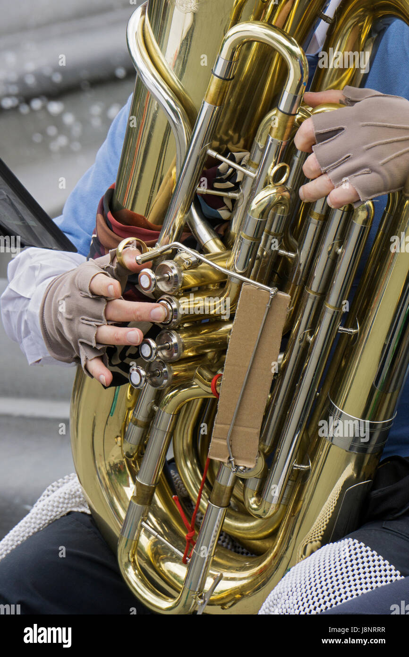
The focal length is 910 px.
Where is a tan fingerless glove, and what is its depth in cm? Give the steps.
Pixel: (76, 312)
Opposite edges: (60, 359), (113, 249)
Size in pixels = √((113 − 60)² + (359 − 249)²) = 122 px
Physical size ≈ 11.0 cm
Depth = focal length × physical size / size in pixels = 910 × 11.0 / 122 = 82.0 cm
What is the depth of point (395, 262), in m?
0.784
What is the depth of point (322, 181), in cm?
75.8
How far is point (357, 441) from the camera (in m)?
0.827
